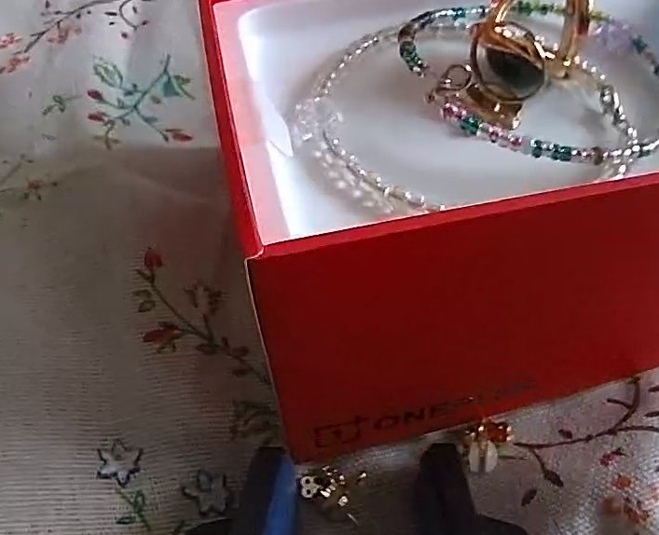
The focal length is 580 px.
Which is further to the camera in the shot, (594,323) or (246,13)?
(246,13)

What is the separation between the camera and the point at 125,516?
112 millimetres

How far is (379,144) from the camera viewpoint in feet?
0.40

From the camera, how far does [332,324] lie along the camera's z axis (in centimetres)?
9.2

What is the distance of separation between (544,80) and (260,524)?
9.9cm

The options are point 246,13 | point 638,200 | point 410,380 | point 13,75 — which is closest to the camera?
point 638,200

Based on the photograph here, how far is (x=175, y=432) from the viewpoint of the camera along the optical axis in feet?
0.40

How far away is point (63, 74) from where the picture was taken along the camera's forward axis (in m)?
0.19

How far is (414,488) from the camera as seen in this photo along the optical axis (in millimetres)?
118

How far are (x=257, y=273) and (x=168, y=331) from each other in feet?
0.20

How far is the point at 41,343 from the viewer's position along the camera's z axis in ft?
0.43

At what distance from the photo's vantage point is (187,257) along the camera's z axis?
0.15 meters

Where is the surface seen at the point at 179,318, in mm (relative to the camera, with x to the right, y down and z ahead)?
(-31, 10, 138)

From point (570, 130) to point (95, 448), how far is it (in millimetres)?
108

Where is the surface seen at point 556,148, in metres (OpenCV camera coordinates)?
(0.039, -0.021, 0.114)

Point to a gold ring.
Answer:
(538, 24)

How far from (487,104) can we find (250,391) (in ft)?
0.23

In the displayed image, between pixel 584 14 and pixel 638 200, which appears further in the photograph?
pixel 584 14

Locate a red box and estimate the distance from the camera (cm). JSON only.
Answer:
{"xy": [551, 305], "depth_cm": 10.0}
